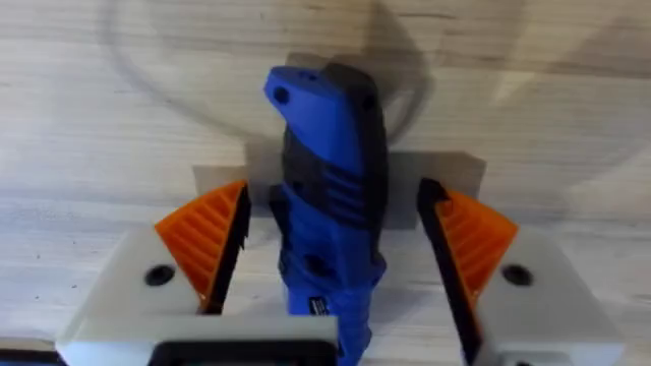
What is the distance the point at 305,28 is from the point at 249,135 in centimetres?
5.9

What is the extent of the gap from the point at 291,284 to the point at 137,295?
0.080 metres

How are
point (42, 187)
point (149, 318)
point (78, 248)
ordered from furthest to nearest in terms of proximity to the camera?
point (78, 248) → point (42, 187) → point (149, 318)

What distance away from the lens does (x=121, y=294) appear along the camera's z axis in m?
0.139

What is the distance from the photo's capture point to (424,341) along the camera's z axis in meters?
0.277

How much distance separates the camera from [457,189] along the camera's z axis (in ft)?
0.662

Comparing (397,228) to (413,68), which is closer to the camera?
(413,68)

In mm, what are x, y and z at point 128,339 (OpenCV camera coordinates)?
(-66, 53, 121)

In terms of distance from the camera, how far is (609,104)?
0.170 metres

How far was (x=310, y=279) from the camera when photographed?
183 mm

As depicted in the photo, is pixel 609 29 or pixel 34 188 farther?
pixel 34 188

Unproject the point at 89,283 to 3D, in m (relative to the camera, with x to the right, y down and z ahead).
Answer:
(-0.163, 0.071, 0.251)

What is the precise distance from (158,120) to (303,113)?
8.5cm

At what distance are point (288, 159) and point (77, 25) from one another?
0.350 ft

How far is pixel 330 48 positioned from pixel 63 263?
22.2 centimetres

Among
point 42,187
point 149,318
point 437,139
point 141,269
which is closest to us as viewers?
point 149,318

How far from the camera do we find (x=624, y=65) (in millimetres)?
160

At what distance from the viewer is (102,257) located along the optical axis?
238mm

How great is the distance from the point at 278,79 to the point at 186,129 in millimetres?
70

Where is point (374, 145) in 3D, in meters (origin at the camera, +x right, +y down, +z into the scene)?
(0.018, -0.013, 0.153)

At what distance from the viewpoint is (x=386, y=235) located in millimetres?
221

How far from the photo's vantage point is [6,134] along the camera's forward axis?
0.623 feet

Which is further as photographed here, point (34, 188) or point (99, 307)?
point (34, 188)
